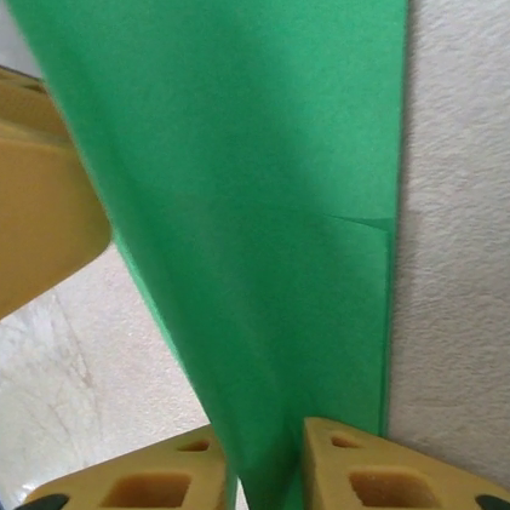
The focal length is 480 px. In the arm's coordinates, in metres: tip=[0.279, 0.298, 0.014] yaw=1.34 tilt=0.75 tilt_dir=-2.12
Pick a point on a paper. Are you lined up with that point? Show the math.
Paper: at (250, 199)
Going straight down, the gripper lands at: (273, 440)
Gap right in the picture ≈ -0.001 m
Gap up in the picture ≈ 0.048 m
Picture right, in the arm's axes = (cos(yaw), sin(yaw)) = (cos(1.34), sin(1.34)) = (0.229, 0.973)
Picture up, in the arm's axes = (-sin(yaw), cos(yaw)) = (-0.973, 0.229)
Move = gap right × picture right + gap up × picture up = -0.001 × (0.229, 0.973) + 0.048 × (-0.973, 0.229) = (-0.047, 0.010) m
New position = tip + move = (0.279, 0.298) + (-0.047, 0.010) = (0.232, 0.308) m
Distance to move = √((-0.047)² + 0.010²) = 0.048 m
Lined up (within 0.02 m)? 0.048 ≥ 0.02, so no
